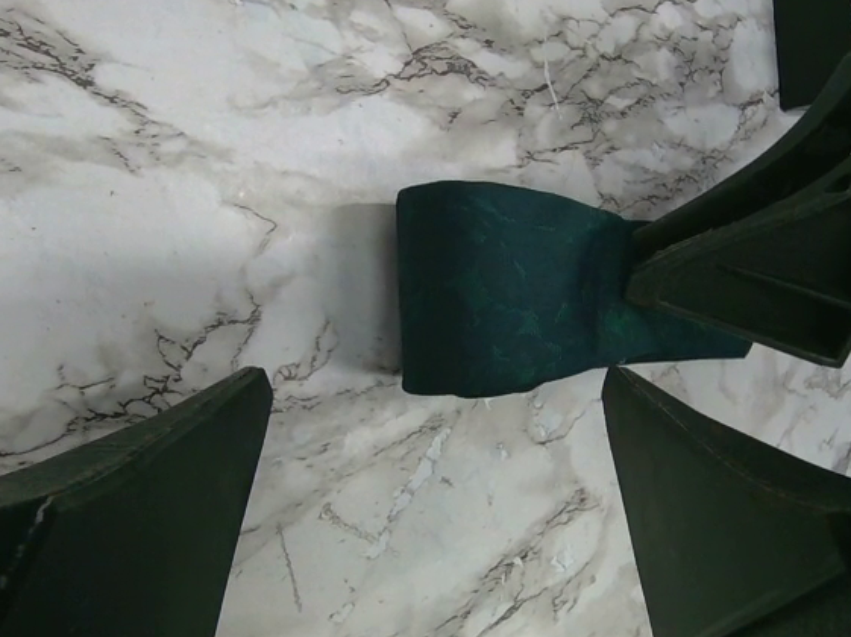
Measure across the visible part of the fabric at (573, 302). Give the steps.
True size ≈ 6.1 cm
Opposite edges: (570, 200), (576, 371)
Size in the image = √((576 - 570)² + (371 - 200)²) = 171 px
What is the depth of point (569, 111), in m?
0.266
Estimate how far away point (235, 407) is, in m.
0.127
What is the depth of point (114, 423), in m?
0.163
